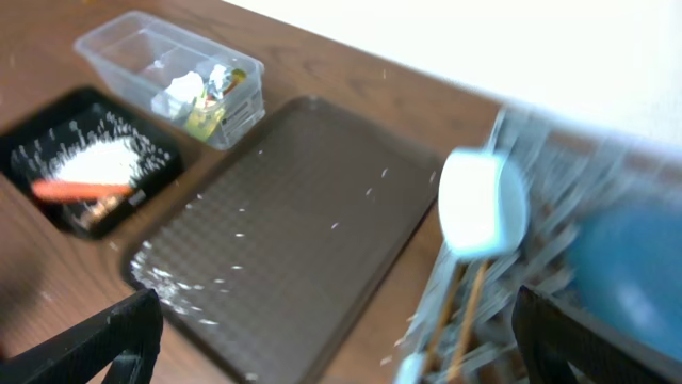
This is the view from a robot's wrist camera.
how far sideways is the dark brown serving tray @ 266,261 from the tool tip
Give it in centimeters. Round it. Answer in a sentence.
The left/right displacement of the dark brown serving tray @ 266,261 relative to the tool tip is 9 centimeters left.
How far must the jaws travel forward to reach the level of the dark brown serving tray @ 266,261? Give it in centimeters. Round it. Answer in a sentence.
The forward distance from the fingertips along the gripper's pointing direction to the dark brown serving tray @ 266,261 is 30 centimeters.
